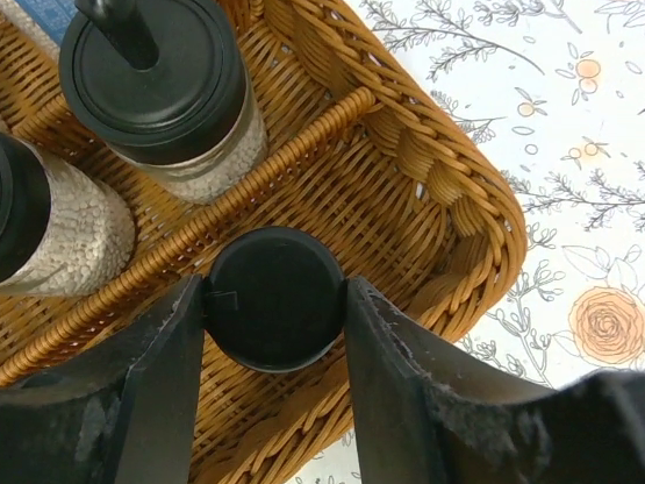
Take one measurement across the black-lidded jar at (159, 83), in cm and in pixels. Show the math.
Physical span: about 6.0 cm
Edge pixels: (107, 143), (223, 11)
Span in pixels = sqrt((223 - 107)^2 + (143 - 11)^2) = 176 px
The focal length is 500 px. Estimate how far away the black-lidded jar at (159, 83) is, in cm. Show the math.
Distance from the camera = focal length * physical span / span in pixels = 500 * 6.0 / 176 = 17.0 cm
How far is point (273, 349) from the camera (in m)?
0.137
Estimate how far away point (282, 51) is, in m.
0.282
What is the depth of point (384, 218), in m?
0.263
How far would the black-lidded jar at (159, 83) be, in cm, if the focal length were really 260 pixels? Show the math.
Distance from the camera = focal length * physical span / span in pixels = 260 * 6.0 / 176 = 8.9 cm
